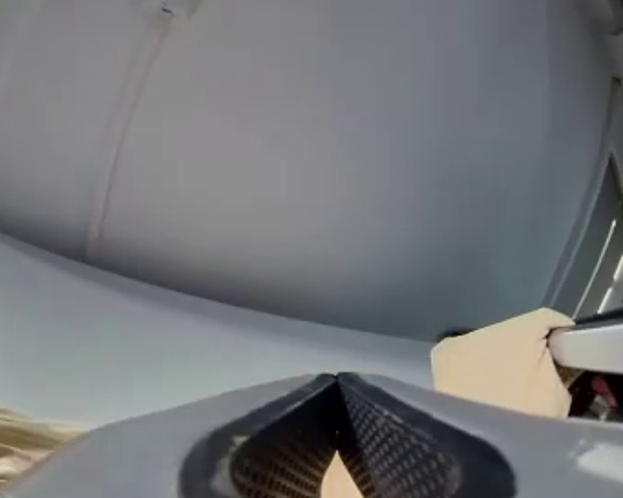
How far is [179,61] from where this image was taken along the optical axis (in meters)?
0.407

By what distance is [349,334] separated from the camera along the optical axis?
566 mm

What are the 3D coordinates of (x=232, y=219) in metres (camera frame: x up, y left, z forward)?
(0.056, 0.153, 0.528)

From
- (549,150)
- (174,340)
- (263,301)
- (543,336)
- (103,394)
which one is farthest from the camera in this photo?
(549,150)

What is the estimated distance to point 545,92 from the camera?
72.6 cm

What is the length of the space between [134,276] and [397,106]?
660 millimetres

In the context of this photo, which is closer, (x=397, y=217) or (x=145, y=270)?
(x=145, y=270)

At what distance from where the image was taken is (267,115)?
0.490m

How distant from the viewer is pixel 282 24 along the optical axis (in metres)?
0.434

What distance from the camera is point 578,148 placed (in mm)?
941

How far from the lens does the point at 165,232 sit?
491 mm

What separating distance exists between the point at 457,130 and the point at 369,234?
379 millimetres

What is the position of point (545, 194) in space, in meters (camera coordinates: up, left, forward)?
(0.230, -0.978, 0.917)

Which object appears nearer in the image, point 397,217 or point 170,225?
point 170,225

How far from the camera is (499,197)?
2.605 ft

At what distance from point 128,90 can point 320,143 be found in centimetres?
37.1

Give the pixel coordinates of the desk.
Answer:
(28, 312)

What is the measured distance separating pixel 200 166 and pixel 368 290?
1.610 ft
